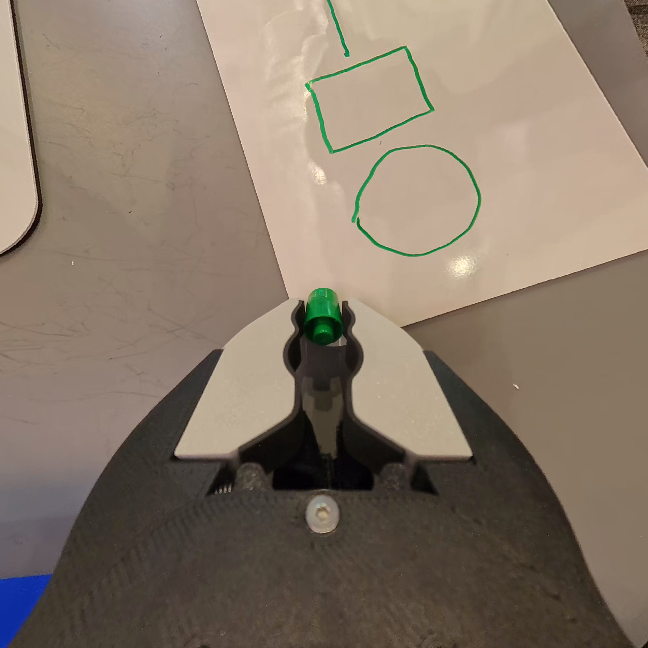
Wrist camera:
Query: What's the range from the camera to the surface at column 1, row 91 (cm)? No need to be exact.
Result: 17 cm
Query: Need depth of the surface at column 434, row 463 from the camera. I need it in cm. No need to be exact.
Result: 6 cm
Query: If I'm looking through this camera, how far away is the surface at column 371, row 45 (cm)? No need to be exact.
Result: 18 cm
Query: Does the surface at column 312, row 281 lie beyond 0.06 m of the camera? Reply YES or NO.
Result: YES
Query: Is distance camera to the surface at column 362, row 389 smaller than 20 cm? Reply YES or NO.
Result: YES
